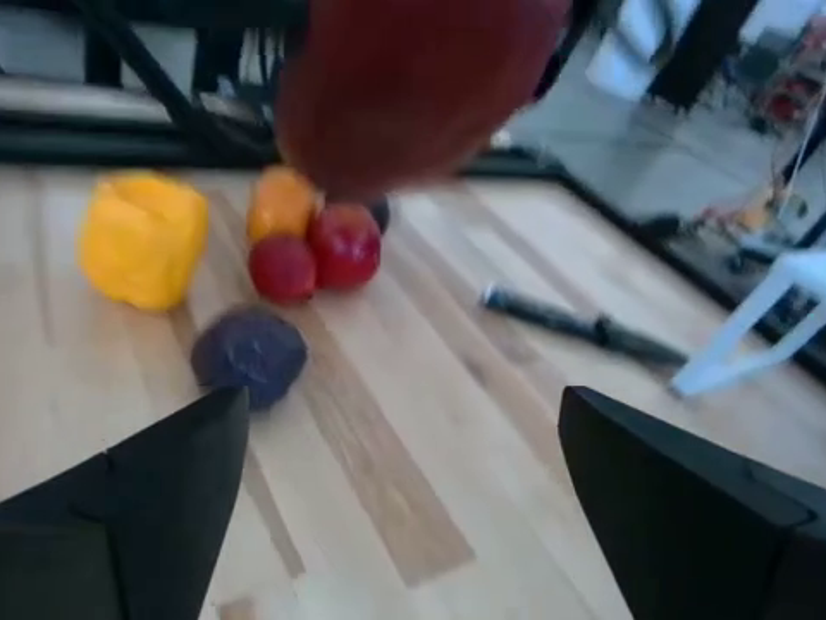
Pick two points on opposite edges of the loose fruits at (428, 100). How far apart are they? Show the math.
True size ≈ 5.7 cm
Endpoints: (277, 100), (532, 100)
Apparent size = 532 − 277 = 255 px
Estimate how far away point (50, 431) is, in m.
0.274
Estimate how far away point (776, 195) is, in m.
3.343
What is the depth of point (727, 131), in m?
5.005
